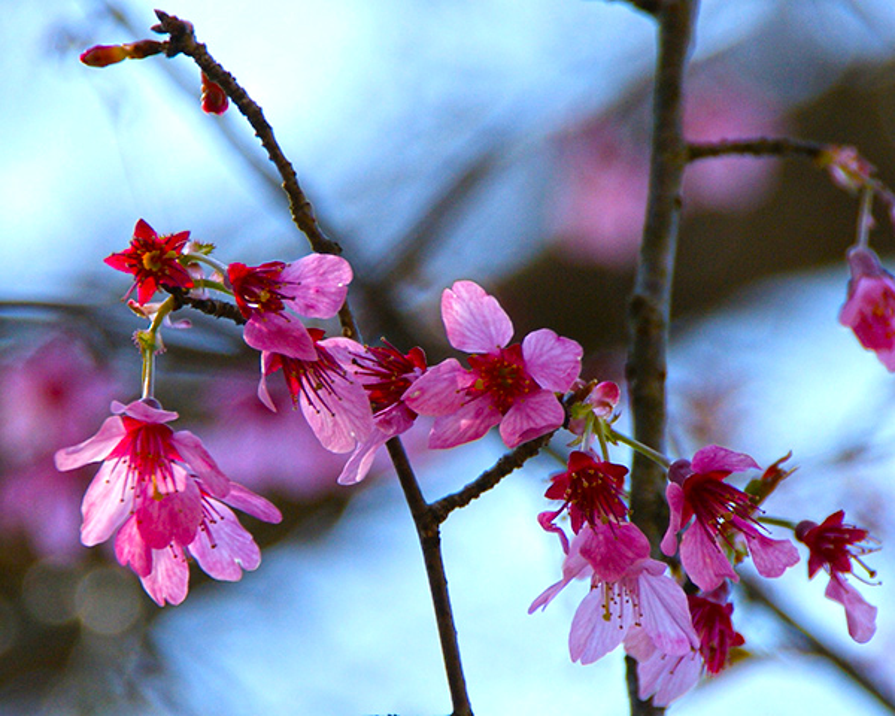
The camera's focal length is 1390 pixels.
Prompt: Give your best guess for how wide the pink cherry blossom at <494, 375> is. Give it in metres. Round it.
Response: 0.02

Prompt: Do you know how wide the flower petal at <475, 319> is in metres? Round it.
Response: 0.01

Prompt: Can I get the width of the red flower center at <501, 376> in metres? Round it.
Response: 0.01

